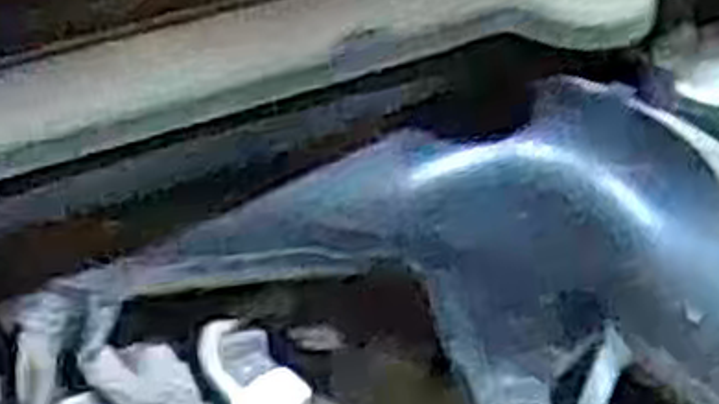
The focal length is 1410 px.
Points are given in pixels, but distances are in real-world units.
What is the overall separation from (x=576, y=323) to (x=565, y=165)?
0.05 m

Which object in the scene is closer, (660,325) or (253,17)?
(253,17)

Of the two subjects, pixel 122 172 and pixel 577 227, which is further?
pixel 577 227

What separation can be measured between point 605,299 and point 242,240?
0.380 ft

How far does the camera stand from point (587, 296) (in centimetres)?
45.7

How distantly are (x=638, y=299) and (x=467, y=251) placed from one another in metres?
0.06

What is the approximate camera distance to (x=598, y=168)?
44.7cm

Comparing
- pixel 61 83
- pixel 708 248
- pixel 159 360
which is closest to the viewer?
pixel 61 83

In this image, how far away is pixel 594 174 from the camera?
0.45 metres

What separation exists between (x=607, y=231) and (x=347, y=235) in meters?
0.08

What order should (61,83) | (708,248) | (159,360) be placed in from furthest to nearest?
1. (159,360)
2. (708,248)
3. (61,83)

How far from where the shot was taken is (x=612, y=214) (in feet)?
1.47

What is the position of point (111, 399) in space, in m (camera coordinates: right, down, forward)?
(-0.091, 0.073, 0.515)

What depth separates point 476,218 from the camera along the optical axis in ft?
1.49

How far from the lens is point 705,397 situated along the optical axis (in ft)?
1.48

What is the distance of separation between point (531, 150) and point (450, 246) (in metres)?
0.04

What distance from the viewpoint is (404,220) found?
0.45 metres

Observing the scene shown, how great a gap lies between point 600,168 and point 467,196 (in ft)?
0.14

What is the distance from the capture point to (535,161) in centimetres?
44.9

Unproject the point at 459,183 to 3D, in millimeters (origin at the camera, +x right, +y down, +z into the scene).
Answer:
(31, -6, 451)

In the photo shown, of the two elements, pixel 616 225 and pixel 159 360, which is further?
pixel 159 360

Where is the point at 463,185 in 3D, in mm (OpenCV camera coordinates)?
(33, -5, 452)

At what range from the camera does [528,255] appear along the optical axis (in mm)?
457
